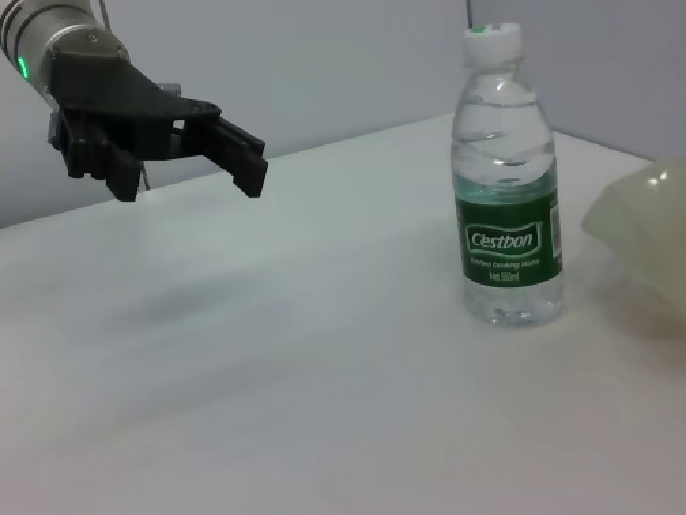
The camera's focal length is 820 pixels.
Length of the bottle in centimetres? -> 18.2
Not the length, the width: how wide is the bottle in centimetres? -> 5.9
